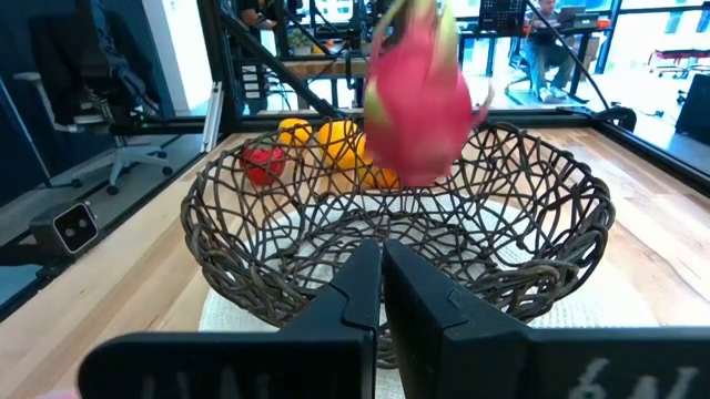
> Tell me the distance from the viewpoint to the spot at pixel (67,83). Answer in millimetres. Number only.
2572
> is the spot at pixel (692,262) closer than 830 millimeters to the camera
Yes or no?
Yes
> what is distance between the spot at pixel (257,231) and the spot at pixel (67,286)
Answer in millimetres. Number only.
190
